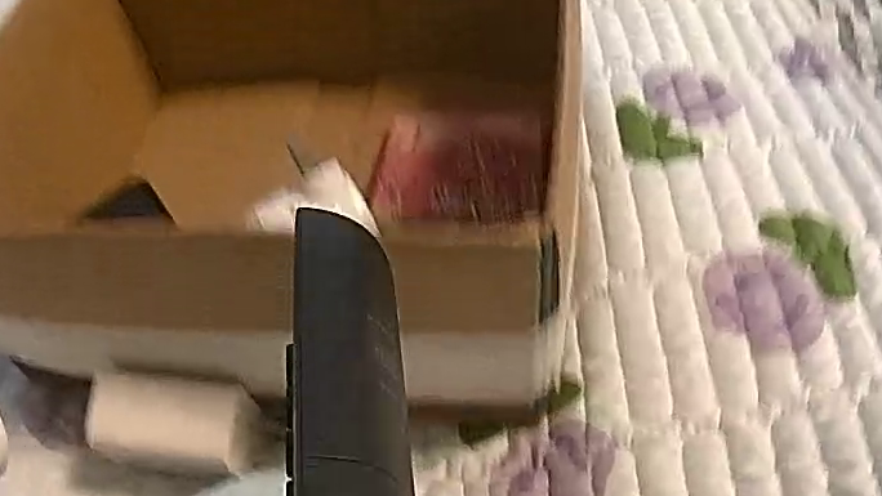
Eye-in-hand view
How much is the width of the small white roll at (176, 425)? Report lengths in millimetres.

~30 millimetres

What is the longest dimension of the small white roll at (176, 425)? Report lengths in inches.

~2.3 inches

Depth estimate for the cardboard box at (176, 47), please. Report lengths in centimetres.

~36.8 centimetres

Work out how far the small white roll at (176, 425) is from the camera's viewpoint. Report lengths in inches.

~9.8 inches

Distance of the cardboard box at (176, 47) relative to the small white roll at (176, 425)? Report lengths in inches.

~8.4 inches

